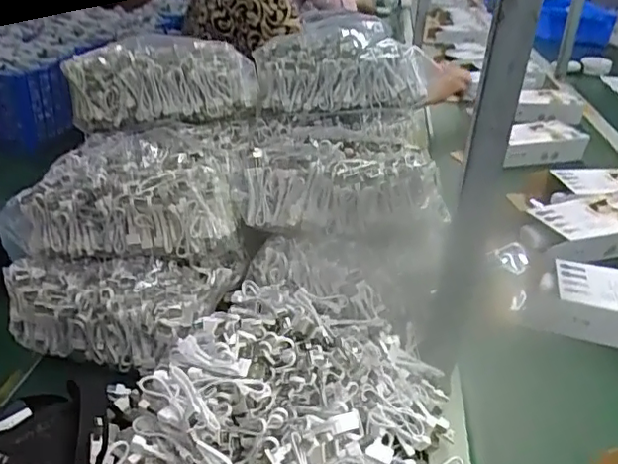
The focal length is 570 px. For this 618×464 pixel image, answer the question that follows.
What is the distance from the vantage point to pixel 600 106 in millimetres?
1423

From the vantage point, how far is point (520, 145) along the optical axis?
106.6cm

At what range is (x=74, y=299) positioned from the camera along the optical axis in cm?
55.4

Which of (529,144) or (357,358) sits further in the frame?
(529,144)

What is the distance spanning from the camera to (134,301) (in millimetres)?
546

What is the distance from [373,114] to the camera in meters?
0.741

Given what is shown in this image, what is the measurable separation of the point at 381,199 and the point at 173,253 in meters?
0.233

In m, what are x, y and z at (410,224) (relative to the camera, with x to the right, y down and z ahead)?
(0.113, -0.008, 0.634)

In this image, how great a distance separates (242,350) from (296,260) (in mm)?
169

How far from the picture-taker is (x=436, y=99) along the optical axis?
1221 millimetres

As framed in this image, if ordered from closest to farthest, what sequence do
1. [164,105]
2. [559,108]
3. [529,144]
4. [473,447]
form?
[473,447] < [164,105] < [529,144] < [559,108]

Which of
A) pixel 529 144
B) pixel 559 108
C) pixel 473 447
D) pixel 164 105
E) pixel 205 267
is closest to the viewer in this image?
pixel 473 447

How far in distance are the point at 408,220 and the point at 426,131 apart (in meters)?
0.708

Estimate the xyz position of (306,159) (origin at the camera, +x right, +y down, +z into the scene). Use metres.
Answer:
(-0.003, -0.079, 0.615)

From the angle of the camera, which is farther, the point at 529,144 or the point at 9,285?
the point at 529,144

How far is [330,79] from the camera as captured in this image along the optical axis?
0.709 m

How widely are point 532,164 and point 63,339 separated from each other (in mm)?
887

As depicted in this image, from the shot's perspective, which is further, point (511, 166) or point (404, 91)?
point (511, 166)

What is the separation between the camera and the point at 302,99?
724mm

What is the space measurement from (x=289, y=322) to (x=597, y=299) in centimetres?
36.7

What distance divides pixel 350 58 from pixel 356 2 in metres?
1.860

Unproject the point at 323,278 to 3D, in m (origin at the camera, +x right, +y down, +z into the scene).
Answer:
(0.016, 0.050, 0.620)

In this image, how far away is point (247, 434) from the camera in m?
0.453
